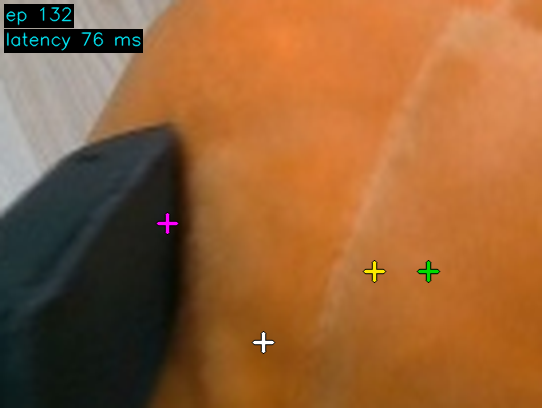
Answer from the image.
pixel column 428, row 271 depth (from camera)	8 centimeters.
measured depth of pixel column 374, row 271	8 centimeters.
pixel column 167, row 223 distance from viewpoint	9 centimeters.
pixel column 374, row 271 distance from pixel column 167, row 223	2 centimeters.
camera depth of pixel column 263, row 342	8 centimeters.
